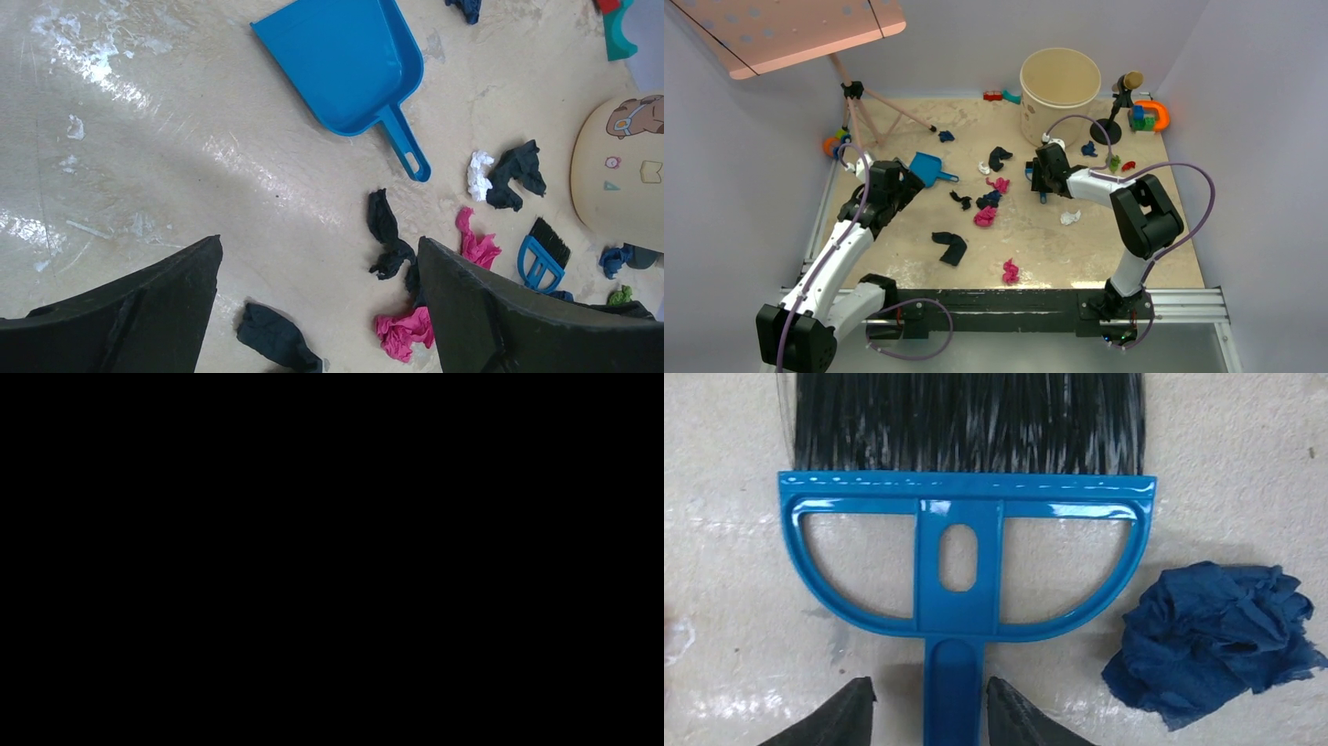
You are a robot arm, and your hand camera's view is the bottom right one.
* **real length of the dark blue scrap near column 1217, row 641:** 2.3 inches
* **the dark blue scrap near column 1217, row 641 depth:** 4.9 inches
